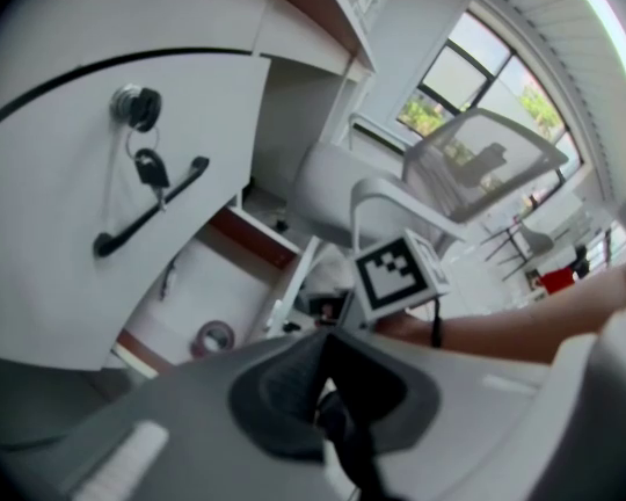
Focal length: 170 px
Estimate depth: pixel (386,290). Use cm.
The camera is 13.2 centimeters from pixel (386,290).
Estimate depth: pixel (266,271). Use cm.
The camera is 36.2 centimeters from pixel (266,271).
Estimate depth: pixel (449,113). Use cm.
The camera is 181.4 centimeters from pixel (449,113).
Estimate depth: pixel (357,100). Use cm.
The camera is 112.8 centimeters from pixel (357,100).
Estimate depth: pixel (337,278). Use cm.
The camera is 78.2 centimeters from pixel (337,278).
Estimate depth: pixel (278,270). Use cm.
The camera is 37.3 centimeters from pixel (278,270).
